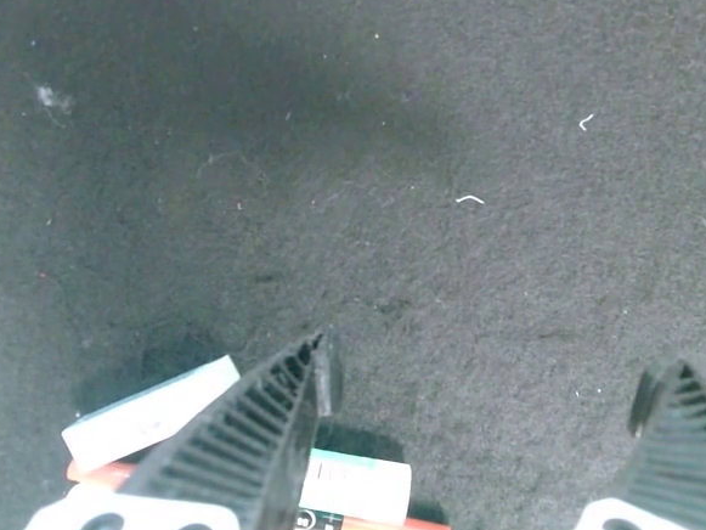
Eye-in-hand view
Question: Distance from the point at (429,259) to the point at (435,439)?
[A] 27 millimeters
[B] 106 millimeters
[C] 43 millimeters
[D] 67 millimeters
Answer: [D] 67 millimeters

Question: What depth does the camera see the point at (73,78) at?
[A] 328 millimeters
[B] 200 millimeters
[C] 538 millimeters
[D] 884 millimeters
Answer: [B] 200 millimeters

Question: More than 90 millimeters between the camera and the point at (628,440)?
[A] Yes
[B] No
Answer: [A] Yes

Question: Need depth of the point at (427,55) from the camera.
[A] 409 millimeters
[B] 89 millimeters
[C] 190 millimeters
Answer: [C] 190 millimeters

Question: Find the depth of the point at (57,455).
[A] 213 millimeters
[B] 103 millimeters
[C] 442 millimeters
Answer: [A] 213 millimeters

